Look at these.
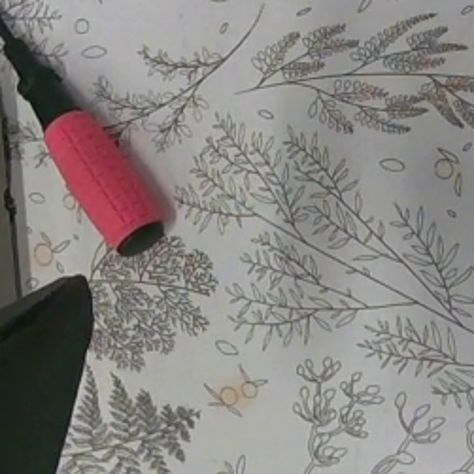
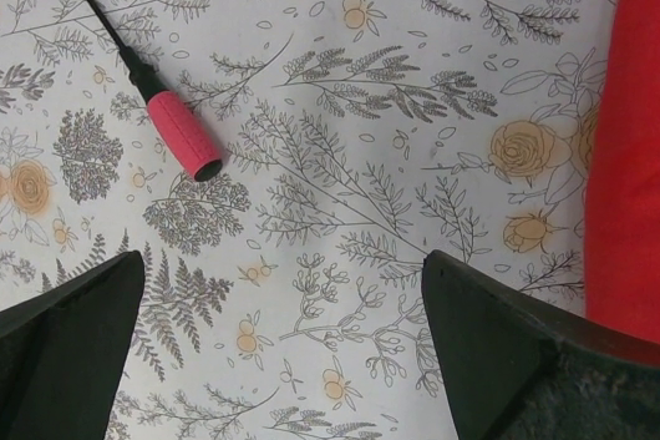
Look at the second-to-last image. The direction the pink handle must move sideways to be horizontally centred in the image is right.
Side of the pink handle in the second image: left.
